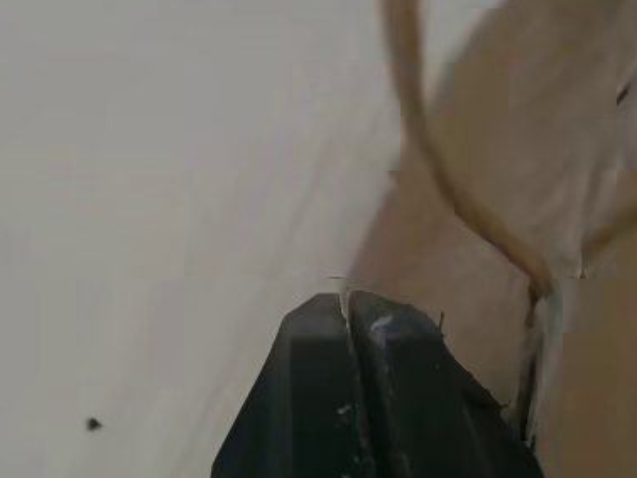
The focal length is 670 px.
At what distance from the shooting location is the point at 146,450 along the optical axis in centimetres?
22.5

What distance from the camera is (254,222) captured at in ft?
0.91

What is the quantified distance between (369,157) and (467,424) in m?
0.22

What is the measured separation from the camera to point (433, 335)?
7.7 cm

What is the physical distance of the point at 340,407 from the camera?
0.07 m

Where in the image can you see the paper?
[631, 402]

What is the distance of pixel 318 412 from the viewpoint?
0.07 metres

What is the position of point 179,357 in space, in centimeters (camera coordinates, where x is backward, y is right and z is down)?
(-24.5, -5.1, 4.4)

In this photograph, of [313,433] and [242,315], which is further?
[242,315]

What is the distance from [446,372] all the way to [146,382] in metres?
0.19

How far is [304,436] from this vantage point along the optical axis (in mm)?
62

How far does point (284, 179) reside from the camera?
0.29 meters

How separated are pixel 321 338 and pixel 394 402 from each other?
0.044 ft

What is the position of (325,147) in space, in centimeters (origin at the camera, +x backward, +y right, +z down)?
(-29.2, 0.3, -3.9)

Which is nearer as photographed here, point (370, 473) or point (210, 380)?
point (370, 473)

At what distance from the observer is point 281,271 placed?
259mm
